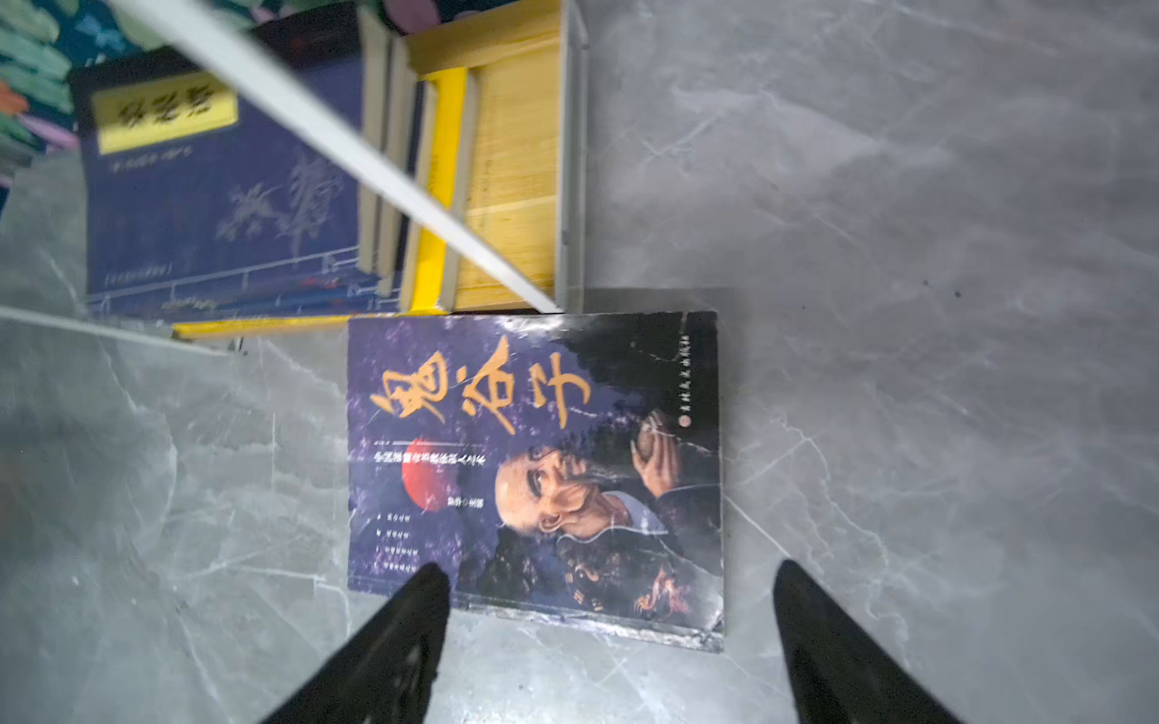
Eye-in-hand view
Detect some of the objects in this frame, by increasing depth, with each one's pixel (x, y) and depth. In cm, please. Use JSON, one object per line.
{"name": "white metal rod", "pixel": [232, 55], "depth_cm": 8.0}
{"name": "dark purple book", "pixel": [564, 469], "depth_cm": 21.0}
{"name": "blue book", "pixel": [199, 200], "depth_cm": 22.1}

